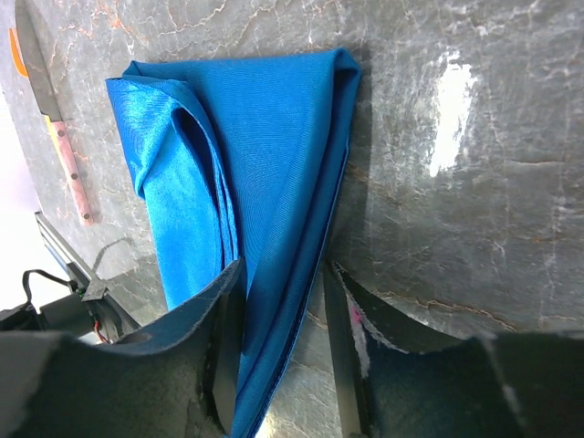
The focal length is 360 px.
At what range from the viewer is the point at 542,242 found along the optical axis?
0.093 meters

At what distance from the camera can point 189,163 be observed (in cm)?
17.3

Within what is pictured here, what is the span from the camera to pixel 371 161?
0.123m

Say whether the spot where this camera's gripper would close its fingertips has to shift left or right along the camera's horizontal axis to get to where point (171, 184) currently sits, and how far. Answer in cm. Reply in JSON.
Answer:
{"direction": "left", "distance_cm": 6.2}

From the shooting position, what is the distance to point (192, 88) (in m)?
0.157

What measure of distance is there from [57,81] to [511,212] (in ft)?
1.315

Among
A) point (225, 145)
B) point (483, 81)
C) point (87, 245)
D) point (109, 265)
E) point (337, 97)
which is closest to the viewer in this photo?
point (483, 81)

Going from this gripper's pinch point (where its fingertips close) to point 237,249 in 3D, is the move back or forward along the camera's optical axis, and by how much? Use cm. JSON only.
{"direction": "forward", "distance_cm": 1.9}

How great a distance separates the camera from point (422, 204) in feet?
0.374

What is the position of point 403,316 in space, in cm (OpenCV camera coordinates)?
(2.8, 2.4, 8.9)

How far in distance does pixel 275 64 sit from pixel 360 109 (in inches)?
1.38

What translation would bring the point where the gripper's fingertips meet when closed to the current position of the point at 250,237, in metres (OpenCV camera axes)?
(-0.016, -0.013, 0.013)

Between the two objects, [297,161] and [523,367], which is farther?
[297,161]

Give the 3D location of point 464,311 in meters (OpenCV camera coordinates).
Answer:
(0.056, 0.030, 0.115)

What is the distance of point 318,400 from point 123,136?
0.578 feet

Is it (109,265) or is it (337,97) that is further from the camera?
(109,265)

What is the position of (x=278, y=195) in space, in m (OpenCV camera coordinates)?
(-0.005, -0.010, 0.141)

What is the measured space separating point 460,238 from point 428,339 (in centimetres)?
4.8

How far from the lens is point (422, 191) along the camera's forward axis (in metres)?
0.113

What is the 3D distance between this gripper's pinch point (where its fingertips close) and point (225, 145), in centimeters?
5.9

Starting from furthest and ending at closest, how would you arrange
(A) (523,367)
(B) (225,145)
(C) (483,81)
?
(B) (225,145)
(C) (483,81)
(A) (523,367)

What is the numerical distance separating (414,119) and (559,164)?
3.9 cm

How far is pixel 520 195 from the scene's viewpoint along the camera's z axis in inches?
3.68

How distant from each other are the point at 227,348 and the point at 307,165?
0.062 m

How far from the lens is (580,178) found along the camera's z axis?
8.4 cm

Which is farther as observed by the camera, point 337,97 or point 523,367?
point 337,97

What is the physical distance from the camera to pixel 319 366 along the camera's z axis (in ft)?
0.595
